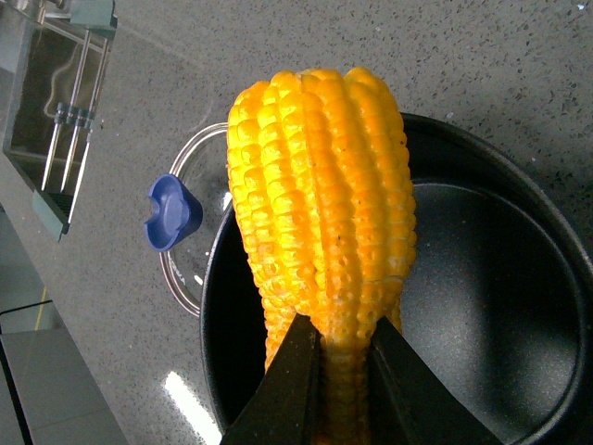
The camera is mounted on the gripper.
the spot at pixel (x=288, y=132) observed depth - 8.9 cm
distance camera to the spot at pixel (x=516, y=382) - 17.1 cm
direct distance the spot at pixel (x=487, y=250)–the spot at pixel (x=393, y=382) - 13.8 cm
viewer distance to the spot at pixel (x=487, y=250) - 18.3 cm
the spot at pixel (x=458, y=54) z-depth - 20.1 cm
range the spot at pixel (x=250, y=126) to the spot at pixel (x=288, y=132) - 1.2 cm
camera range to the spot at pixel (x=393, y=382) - 6.9 cm
